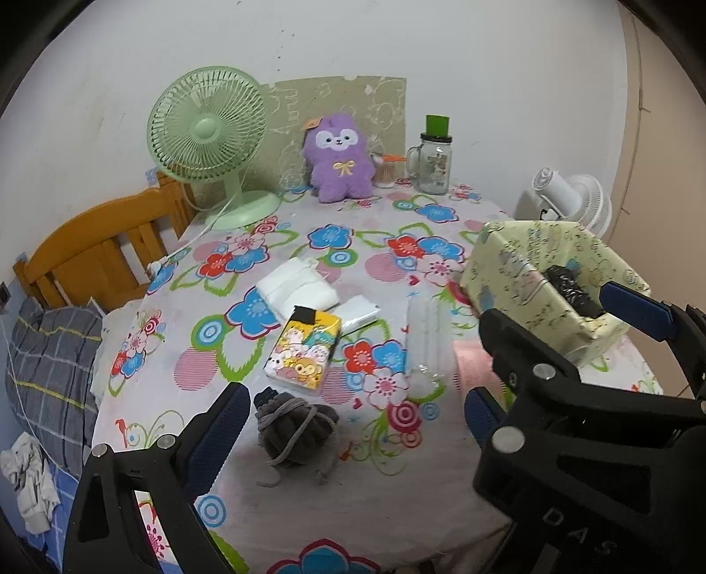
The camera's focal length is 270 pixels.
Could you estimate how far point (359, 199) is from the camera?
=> about 0.543 m
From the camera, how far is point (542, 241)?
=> about 0.274 m
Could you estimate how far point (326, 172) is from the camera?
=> about 0.502 m
